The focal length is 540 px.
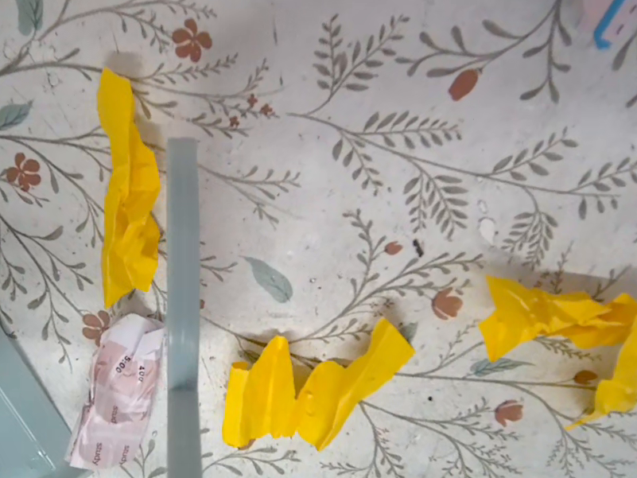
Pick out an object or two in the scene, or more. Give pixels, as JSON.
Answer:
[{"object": "brush", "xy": [182, 270]}]

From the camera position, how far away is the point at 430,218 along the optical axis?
233 mm

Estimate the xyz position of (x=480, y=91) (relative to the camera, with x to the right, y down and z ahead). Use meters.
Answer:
(0.055, -0.048, 0.224)

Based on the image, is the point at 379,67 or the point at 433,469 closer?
the point at 379,67

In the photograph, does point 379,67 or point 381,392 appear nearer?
point 379,67

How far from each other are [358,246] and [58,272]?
0.13 m

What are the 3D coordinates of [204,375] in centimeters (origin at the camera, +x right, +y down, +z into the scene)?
(-5.4, 6.0, 24.3)

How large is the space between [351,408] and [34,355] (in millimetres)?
153

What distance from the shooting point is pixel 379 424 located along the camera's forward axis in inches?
9.94

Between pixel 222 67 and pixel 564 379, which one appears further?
pixel 564 379

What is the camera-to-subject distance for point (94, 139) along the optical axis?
0.22 m

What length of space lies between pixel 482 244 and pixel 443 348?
44 millimetres

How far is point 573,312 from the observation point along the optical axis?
0.754ft

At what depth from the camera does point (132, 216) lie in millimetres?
215

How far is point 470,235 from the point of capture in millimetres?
235

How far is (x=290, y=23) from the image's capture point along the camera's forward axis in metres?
0.21

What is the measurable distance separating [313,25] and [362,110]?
1.36 inches

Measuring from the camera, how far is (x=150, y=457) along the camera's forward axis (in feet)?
0.82
